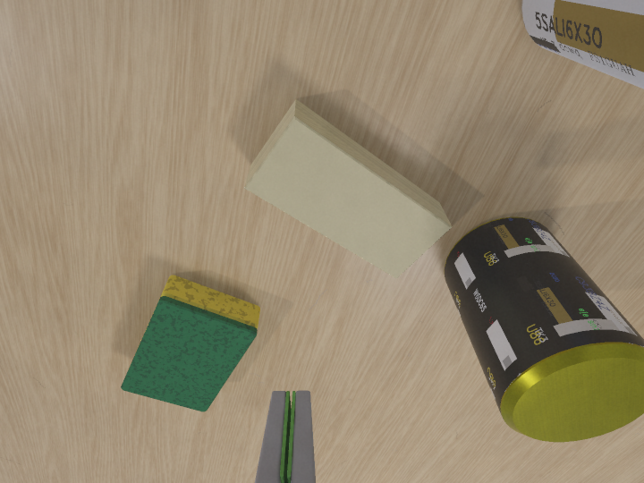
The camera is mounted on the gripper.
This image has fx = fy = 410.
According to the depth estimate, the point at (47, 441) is 39.6cm from the camera.
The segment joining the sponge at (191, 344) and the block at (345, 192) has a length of 15.5cm.
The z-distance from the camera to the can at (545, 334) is 18.6cm.
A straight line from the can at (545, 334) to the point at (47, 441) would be 44.9cm long.
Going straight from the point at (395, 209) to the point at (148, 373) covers 21.5cm.
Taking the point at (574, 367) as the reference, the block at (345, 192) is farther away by 4.0cm.
